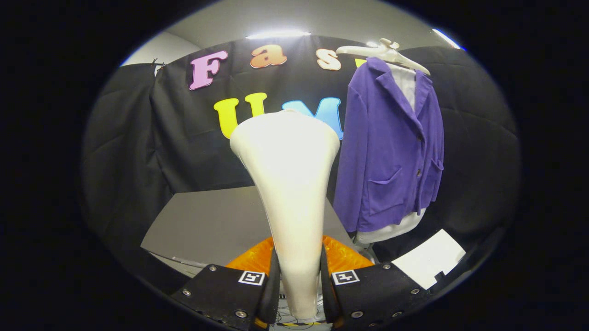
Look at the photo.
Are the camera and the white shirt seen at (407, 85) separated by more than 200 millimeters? yes
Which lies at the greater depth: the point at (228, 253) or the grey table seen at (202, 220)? the grey table seen at (202, 220)
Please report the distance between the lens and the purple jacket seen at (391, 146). around 352 millimeters
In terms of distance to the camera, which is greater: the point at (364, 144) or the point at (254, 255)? the point at (364, 144)
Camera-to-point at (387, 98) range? around 301 millimeters
